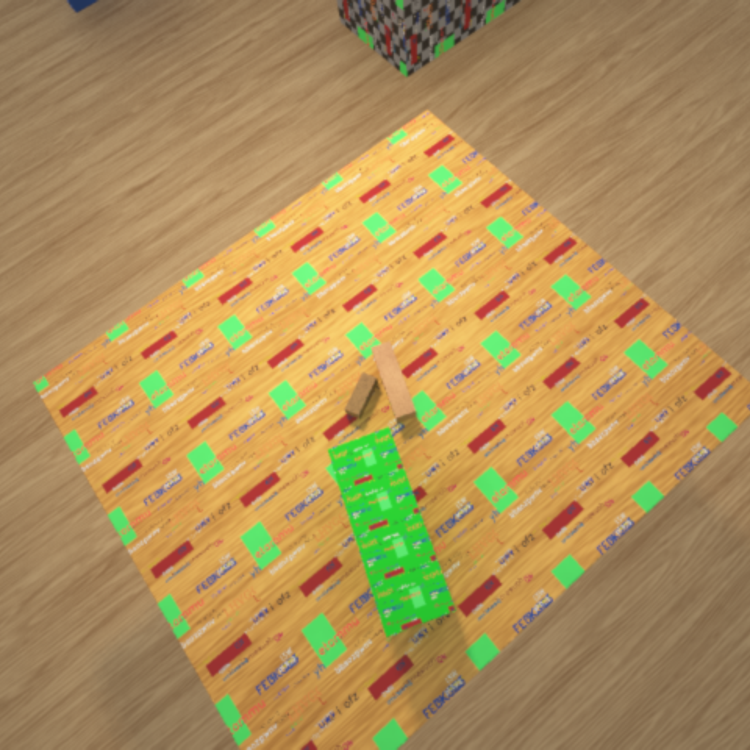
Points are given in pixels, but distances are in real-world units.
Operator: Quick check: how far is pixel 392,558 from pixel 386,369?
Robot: 0.297 metres.
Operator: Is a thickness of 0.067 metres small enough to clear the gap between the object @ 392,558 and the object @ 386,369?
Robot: No.
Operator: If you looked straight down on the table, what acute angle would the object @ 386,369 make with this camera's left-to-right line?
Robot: 72 degrees.
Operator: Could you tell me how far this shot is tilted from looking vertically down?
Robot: 21 degrees.
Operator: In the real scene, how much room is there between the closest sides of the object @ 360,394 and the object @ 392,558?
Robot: 0.065 metres.
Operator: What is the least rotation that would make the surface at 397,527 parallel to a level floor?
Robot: 0 degrees.
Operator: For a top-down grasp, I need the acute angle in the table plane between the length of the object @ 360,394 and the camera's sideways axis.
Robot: 65 degrees.
